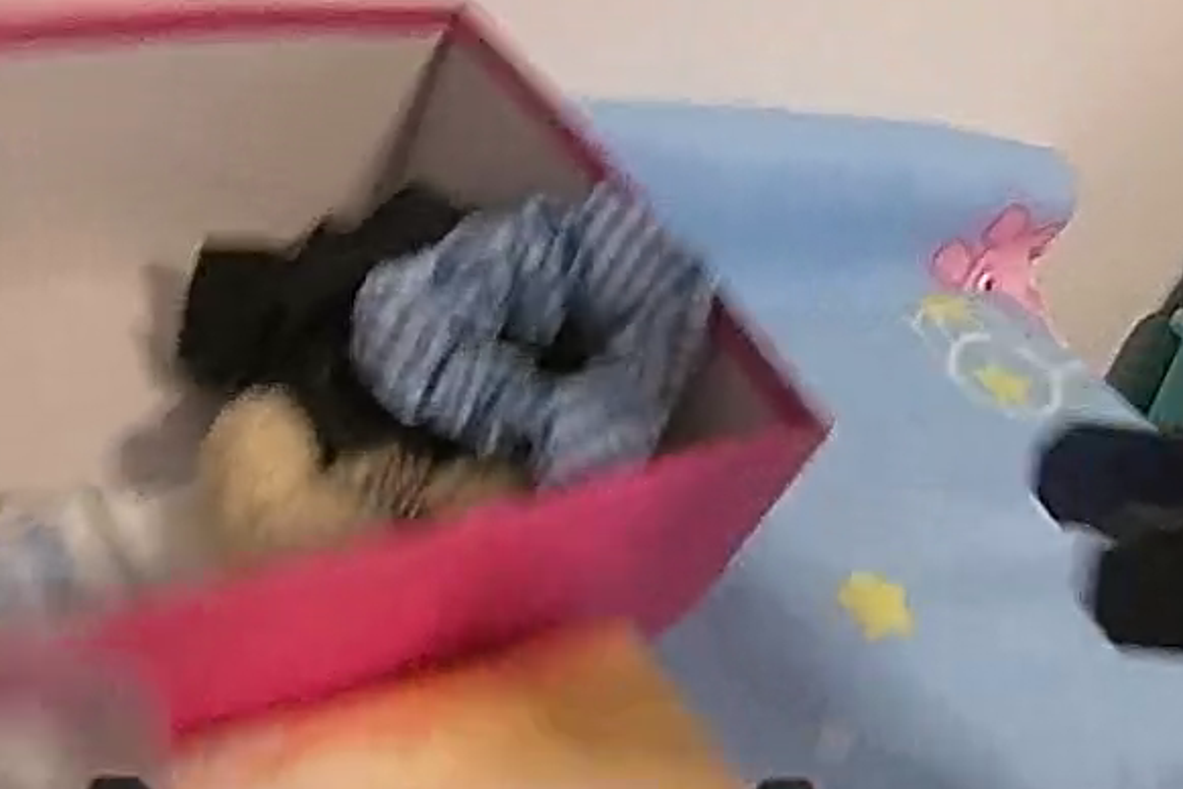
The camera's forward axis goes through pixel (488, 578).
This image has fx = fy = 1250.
In the camera's frame, with x forward, y right, z down, what is the (x, y, z) position of the blue checked scrunchie in cm?
(29.7, 0.3, -4.2)
